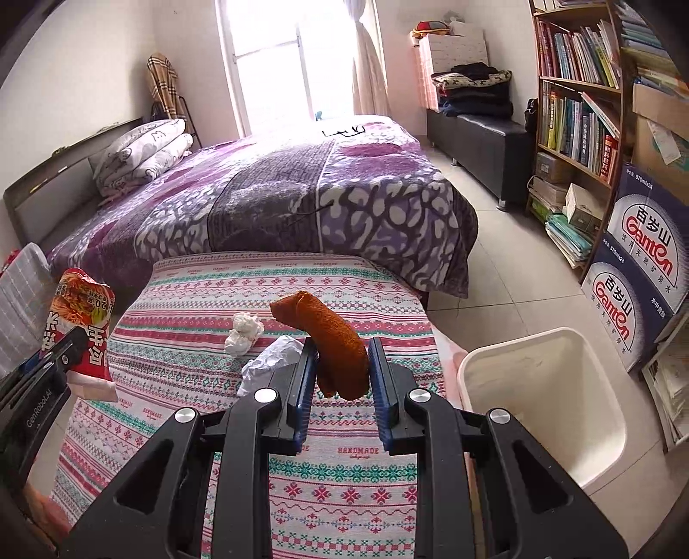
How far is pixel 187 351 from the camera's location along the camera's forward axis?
33.7 cm

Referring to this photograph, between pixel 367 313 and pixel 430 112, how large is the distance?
2.13 m

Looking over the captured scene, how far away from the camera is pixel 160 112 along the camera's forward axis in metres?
1.57

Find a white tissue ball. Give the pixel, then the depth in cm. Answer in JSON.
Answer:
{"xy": [243, 333], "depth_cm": 31.8}

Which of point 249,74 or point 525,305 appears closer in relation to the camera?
point 525,305

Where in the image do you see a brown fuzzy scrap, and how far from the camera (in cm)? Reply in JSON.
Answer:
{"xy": [331, 339], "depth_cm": 10.3}

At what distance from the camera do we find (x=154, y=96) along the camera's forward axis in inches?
57.74

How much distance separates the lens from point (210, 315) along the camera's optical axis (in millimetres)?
376

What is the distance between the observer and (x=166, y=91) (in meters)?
1.55

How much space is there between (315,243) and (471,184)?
3.917ft

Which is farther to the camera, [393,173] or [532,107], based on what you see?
[532,107]

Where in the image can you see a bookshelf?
(581, 99)

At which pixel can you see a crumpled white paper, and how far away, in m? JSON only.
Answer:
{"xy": [271, 361], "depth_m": 0.265}

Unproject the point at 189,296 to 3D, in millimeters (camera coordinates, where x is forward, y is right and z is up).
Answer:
(424, -282, -27)

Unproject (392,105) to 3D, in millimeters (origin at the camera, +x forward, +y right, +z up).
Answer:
(1938, 423, 1540)

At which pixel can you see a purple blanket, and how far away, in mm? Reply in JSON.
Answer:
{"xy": [275, 193], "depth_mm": 523}

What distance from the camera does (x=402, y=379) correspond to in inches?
3.41

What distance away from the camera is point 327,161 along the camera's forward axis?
2.135ft

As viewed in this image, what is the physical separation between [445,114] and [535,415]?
1639 millimetres

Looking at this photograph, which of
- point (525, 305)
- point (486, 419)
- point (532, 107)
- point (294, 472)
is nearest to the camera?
point (486, 419)

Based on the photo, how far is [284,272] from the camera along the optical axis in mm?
444

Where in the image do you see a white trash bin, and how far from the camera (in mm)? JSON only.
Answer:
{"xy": [542, 408], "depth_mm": 331}

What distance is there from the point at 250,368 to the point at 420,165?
551 millimetres
